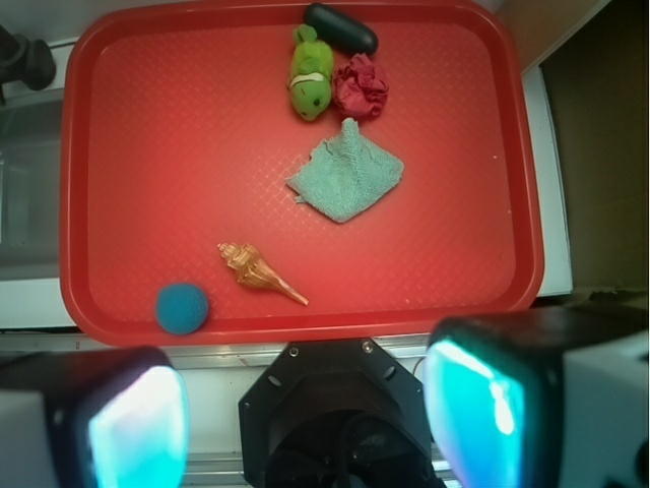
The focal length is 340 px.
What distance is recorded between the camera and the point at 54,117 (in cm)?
30.3

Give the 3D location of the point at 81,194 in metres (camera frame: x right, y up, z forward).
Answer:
(-0.206, 0.049, 0.293)

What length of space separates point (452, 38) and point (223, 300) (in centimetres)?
32.4

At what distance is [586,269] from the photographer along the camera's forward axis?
28.5 cm

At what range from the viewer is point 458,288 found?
0.291 metres

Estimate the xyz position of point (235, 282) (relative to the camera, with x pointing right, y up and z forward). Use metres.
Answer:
(-0.064, -0.029, 0.291)

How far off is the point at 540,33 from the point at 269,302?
33.7 cm

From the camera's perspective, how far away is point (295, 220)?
0.294 meters

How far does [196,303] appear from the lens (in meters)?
0.259

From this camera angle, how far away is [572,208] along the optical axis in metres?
0.294

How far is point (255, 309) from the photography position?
289mm

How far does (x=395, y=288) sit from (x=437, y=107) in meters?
0.170

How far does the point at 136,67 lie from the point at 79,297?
0.219 m

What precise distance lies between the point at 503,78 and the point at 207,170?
0.933ft

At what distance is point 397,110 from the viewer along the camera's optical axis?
0.301 m

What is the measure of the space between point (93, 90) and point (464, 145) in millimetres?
351

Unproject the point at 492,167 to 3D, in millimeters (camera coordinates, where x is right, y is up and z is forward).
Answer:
(167, 74, 298)

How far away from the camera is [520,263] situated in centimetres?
28.8
